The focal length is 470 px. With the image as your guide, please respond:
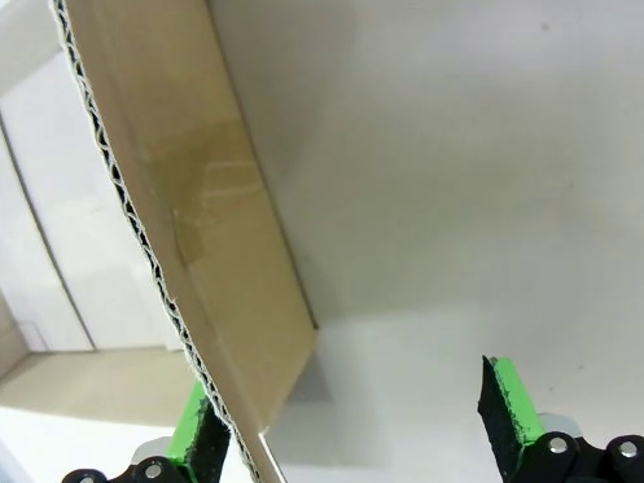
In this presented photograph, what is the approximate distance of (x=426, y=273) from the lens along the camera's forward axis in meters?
0.276

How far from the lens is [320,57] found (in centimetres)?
24.6

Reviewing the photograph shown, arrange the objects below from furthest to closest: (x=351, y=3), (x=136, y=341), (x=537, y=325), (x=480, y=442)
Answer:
(x=136, y=341) → (x=480, y=442) → (x=537, y=325) → (x=351, y=3)

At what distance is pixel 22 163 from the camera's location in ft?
1.116

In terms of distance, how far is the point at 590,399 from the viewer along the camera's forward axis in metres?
0.272

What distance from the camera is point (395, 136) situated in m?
0.251

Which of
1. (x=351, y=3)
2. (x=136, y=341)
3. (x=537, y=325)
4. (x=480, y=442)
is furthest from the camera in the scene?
(x=136, y=341)

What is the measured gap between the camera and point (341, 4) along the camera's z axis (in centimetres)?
23.1

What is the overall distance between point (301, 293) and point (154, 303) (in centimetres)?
12.7

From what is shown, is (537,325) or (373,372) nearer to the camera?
(537,325)

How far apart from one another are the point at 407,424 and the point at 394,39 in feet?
0.848

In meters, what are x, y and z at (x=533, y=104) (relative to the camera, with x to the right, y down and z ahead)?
(0.108, -0.072, 0.221)

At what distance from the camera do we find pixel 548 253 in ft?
0.811

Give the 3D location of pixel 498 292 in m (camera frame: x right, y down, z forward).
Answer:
(0.104, 0.029, 0.266)

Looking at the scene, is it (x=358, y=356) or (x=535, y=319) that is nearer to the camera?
(x=535, y=319)

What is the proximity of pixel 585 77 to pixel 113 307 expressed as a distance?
37.4 cm

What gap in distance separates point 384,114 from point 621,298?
17.6 cm

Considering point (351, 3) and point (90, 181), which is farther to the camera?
point (90, 181)

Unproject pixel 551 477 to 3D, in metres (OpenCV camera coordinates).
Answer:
(0.048, 0.048, 0.081)

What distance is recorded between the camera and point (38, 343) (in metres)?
0.429

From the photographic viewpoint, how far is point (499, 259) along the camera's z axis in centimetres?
25.8

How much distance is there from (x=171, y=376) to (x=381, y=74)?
24.2 centimetres

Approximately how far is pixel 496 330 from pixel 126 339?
297 mm
